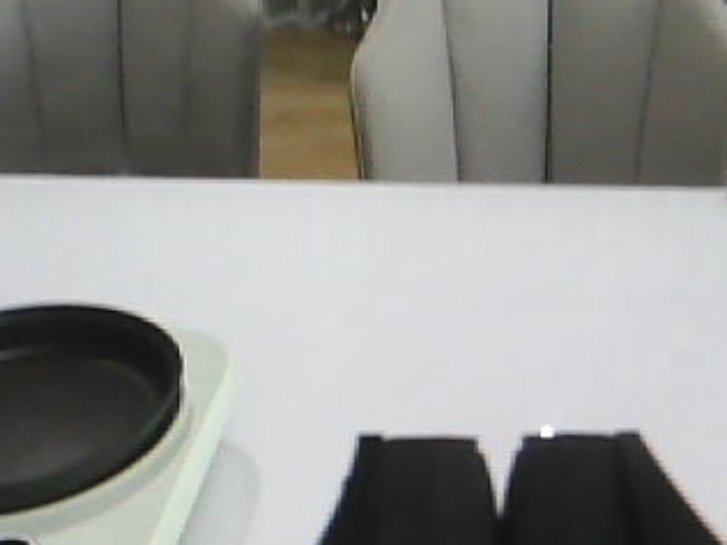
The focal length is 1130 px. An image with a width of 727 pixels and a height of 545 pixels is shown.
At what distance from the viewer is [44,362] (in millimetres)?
652

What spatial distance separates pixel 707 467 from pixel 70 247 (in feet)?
1.685

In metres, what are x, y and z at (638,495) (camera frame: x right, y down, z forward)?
(0.025, 0.020, 0.101)

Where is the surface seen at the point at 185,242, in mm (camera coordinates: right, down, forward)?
(-138, -24, 902)

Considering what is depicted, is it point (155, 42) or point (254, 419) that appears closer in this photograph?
point (254, 419)

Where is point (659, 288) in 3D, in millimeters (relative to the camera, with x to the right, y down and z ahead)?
(216, 12, 812)

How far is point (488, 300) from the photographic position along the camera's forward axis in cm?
80.5

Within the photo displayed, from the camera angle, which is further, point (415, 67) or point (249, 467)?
point (415, 67)

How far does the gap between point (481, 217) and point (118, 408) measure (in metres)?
0.404

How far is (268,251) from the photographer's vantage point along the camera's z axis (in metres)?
0.886

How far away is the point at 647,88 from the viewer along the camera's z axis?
1351mm

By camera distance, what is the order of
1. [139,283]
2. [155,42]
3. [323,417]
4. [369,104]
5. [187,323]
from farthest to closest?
[155,42]
[369,104]
[139,283]
[187,323]
[323,417]

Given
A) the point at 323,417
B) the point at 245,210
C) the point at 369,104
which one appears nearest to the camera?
the point at 323,417

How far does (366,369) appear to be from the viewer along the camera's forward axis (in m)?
0.734

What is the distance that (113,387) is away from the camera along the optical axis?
0.629m

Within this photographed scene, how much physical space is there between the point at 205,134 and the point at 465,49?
463 mm

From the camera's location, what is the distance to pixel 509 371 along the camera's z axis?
2.376 ft

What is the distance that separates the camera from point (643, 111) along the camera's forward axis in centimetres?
136.0

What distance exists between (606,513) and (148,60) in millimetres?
1678

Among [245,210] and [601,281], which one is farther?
[245,210]

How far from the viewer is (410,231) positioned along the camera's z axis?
0.906m

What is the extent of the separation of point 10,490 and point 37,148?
132.5cm

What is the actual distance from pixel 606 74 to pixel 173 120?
2.201ft
